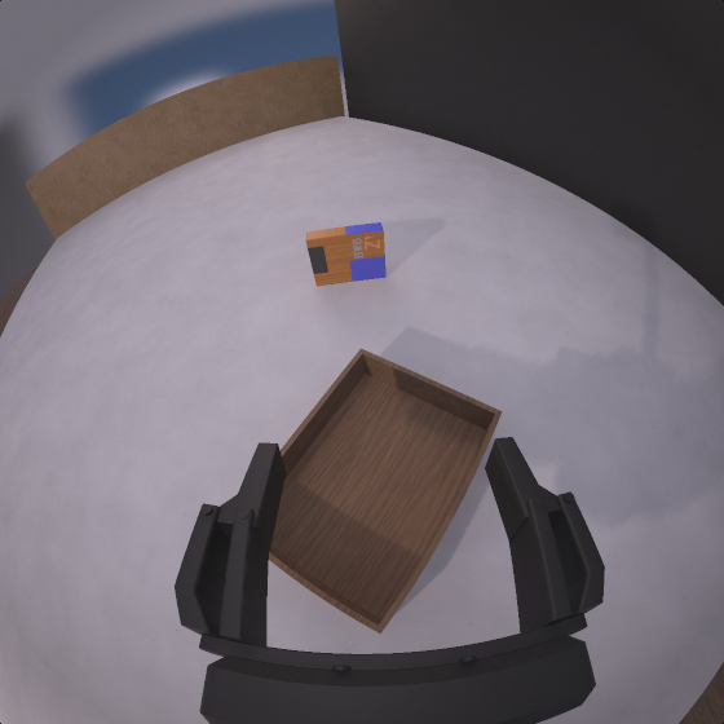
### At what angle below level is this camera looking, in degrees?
52 deg

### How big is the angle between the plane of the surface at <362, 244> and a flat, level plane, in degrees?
90 deg

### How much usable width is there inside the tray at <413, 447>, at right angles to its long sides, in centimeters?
9.6 cm

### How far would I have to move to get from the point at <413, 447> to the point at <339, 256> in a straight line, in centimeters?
18.2 cm

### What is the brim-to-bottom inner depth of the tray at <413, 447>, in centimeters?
2.3 cm

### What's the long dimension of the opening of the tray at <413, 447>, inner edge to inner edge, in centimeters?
13.5 cm

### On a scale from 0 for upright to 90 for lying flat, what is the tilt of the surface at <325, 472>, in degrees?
90 deg

